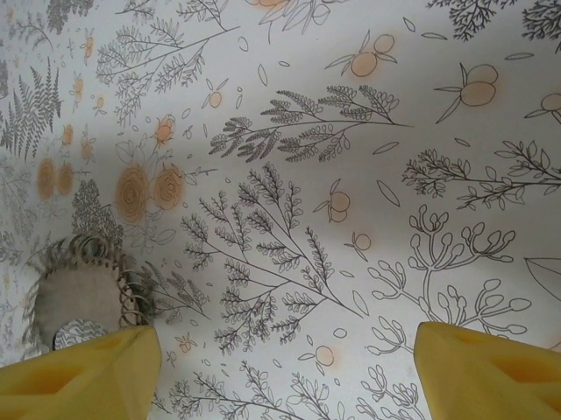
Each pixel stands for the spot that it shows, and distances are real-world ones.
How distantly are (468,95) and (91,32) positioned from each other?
0.299 metres

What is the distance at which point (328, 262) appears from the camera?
0.505 ft

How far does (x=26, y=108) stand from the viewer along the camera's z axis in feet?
1.177

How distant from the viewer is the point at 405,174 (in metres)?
0.136

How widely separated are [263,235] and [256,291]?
2.9cm

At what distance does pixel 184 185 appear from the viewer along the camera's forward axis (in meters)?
0.211

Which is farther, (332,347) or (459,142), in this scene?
(332,347)

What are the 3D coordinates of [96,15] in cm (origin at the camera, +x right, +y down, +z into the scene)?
(-15.4, -16.1, 28.0)

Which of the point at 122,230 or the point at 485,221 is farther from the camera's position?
the point at 122,230

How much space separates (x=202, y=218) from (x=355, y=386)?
119 millimetres

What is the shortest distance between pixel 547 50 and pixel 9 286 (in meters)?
0.489

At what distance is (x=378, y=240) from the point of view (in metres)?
0.141

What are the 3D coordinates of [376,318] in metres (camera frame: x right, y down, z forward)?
(0.039, 0.045, 0.141)

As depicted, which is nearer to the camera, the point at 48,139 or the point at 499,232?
the point at 499,232

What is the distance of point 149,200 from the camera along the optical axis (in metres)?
0.230

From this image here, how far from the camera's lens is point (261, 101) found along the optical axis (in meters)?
0.178

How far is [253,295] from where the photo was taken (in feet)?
0.582
